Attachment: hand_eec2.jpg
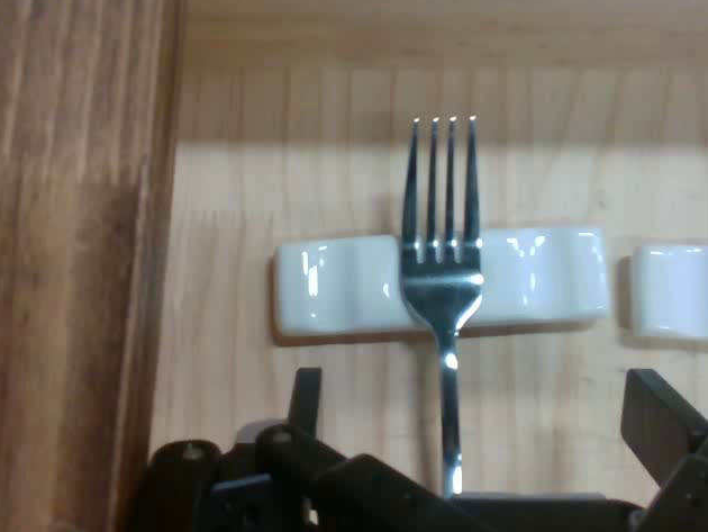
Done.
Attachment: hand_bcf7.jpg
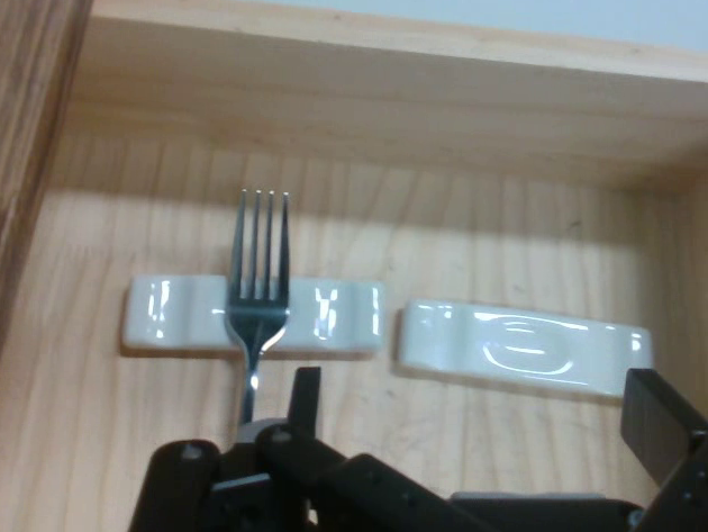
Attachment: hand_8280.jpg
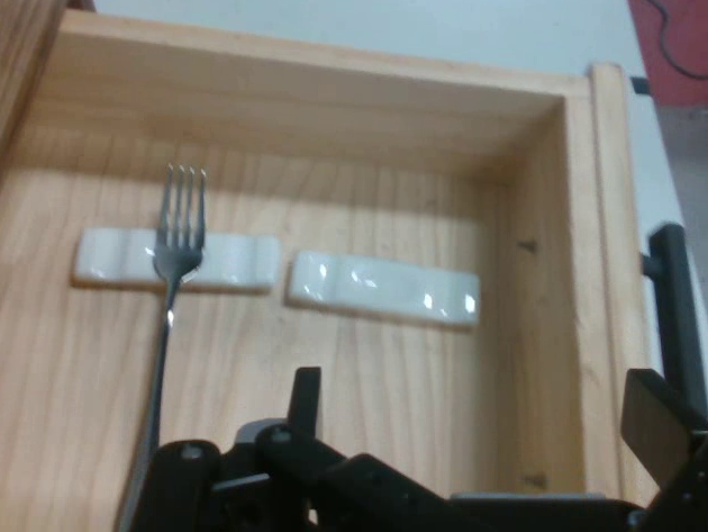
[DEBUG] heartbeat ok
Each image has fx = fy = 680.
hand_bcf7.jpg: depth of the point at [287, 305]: 11.6 inches.
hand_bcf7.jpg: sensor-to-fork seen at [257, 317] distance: 11.5 inches.
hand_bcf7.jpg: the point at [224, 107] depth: 11.7 inches.
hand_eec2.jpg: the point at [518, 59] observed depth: 9.8 inches.
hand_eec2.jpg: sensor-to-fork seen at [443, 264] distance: 8.9 inches.
